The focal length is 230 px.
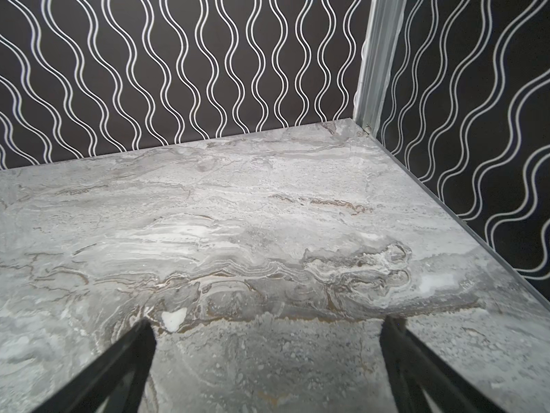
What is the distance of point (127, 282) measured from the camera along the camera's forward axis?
21.9cm

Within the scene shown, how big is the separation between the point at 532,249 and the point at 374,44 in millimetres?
349

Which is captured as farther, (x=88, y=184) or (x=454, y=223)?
(x=88, y=184)

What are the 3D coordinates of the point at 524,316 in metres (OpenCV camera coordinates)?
(0.189, 0.078, 0.184)

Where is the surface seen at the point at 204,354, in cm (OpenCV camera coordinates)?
(-5.3, 10.4, 17.4)

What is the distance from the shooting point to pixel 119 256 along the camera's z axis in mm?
242

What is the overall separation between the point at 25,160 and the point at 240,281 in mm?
509

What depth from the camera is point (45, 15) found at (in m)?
0.313

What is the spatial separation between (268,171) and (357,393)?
0.255m

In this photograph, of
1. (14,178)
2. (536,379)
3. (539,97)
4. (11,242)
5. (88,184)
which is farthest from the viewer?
(14,178)

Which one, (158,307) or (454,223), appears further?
(454,223)

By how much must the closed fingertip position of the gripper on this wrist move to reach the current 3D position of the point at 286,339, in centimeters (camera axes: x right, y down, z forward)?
(1.3, 4.7, 8.3)

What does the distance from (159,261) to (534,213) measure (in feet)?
1.215

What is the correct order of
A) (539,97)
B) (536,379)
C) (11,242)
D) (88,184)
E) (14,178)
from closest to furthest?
1. (536,379)
2. (539,97)
3. (11,242)
4. (88,184)
5. (14,178)

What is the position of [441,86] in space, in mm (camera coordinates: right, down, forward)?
(218, -147, 307)

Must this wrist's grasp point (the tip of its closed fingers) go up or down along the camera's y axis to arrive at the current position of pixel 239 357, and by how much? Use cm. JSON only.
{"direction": "down", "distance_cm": 5.6}

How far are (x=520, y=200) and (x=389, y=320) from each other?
10.02 inches

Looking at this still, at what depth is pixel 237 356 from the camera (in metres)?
0.172

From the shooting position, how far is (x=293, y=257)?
23.2 centimetres

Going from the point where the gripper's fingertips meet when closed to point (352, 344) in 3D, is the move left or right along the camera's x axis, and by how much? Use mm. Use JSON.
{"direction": "right", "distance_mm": 62}

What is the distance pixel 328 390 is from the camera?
0.157 metres

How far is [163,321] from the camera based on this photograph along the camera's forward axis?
0.629ft

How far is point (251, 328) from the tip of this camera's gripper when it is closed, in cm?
10.1

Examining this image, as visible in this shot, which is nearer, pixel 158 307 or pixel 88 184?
pixel 158 307

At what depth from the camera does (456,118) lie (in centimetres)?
29.3

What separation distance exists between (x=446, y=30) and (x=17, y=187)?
638 mm

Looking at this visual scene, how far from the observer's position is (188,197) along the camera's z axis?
0.305 meters
